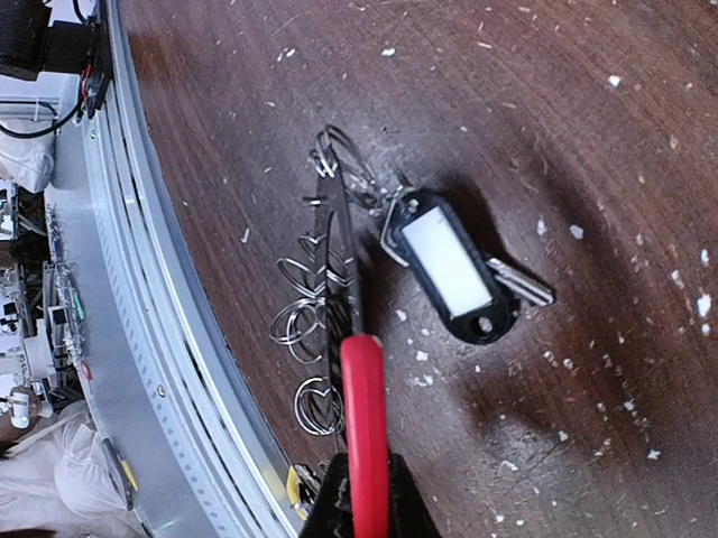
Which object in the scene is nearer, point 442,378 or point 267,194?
point 442,378

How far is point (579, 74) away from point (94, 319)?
497 mm

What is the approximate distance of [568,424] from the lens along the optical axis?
9.3cm

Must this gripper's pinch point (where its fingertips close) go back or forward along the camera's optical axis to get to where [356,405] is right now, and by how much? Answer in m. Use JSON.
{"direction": "back", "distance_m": 0.036}

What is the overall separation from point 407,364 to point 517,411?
40mm

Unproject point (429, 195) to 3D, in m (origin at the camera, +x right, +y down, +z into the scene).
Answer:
(0.019, -0.020, 0.107)

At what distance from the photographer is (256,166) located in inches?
6.28

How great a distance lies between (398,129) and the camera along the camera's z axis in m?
0.116

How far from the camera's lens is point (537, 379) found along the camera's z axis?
98mm

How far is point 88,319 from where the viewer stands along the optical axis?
0.404 metres

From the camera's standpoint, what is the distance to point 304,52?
0.447ft

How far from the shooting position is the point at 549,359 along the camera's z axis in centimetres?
9.6

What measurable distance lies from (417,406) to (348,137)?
9.6 centimetres

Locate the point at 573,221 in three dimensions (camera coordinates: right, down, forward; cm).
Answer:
(5.4, -1.2, 8.8)

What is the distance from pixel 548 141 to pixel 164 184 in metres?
0.225

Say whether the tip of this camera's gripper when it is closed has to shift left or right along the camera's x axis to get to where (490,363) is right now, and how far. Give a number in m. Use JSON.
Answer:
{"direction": "right", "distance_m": 0.036}

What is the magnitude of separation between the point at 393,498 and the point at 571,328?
0.206 ft

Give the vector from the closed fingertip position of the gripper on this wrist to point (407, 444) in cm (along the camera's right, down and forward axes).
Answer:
(1.4, 1.0, 3.6)

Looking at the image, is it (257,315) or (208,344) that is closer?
(257,315)

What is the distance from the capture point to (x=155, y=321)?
25.0cm

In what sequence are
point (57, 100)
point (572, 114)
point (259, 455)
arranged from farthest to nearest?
point (57, 100) → point (259, 455) → point (572, 114)

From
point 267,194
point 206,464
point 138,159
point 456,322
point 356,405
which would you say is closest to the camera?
point 356,405

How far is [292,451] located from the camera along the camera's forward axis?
170mm

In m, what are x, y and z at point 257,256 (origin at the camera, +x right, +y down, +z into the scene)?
(-0.048, -0.004, 0.165)

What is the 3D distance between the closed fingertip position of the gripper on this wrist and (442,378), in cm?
3.9

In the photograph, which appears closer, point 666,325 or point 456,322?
point 666,325
